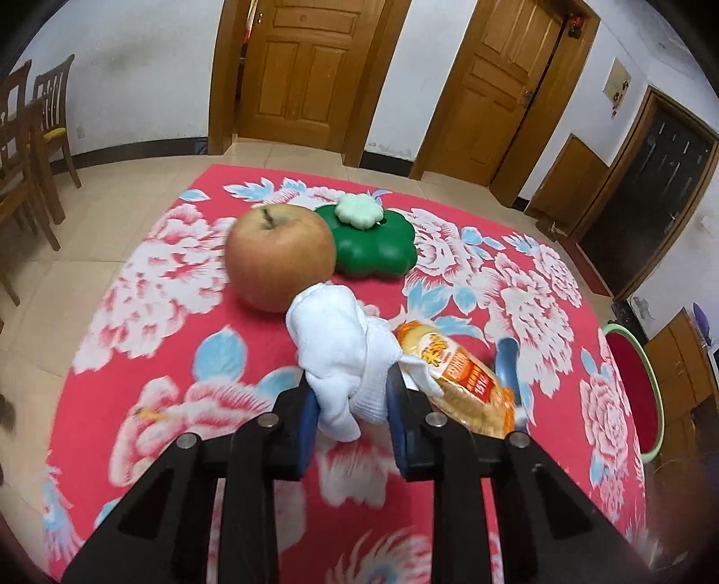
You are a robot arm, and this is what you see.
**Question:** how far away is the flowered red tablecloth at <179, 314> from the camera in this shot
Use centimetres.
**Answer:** 15.7

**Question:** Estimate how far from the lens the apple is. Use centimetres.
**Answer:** 13.9

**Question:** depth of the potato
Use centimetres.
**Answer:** No potato in this image

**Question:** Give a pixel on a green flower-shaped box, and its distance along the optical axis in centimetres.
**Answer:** <372, 242>, 21.0 centimeters

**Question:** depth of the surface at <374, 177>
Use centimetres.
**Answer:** 161.5

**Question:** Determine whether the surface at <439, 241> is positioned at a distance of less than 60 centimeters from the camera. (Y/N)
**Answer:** Y

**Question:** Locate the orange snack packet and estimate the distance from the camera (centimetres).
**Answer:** <454, 382>, 13.3 centimeters

